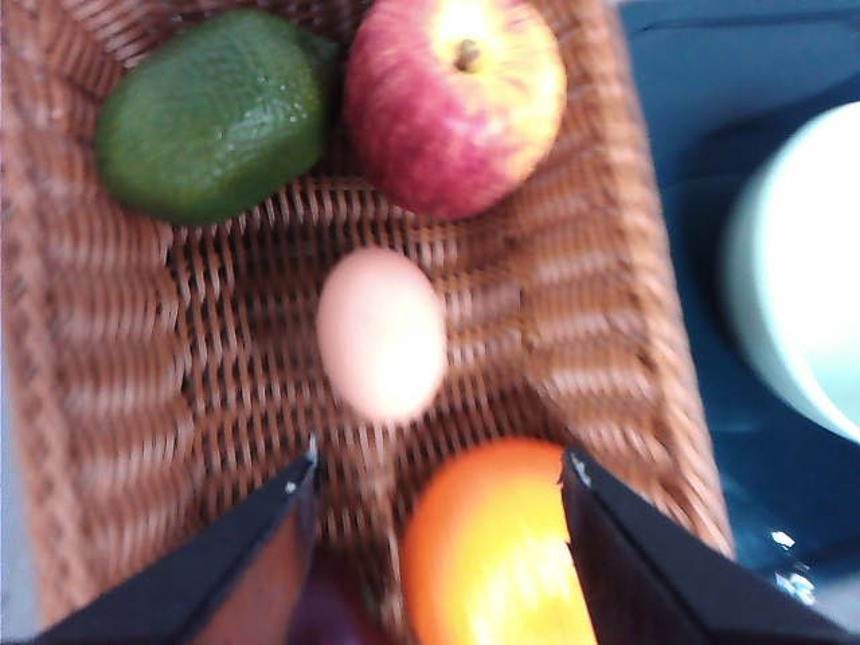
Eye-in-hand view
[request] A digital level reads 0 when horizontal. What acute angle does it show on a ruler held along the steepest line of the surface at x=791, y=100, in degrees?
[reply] About 0 deg
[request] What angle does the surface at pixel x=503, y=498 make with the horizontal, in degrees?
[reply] About 34 deg
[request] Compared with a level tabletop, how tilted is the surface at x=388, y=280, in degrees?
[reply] About 19 deg
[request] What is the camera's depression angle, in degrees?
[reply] About 79 deg
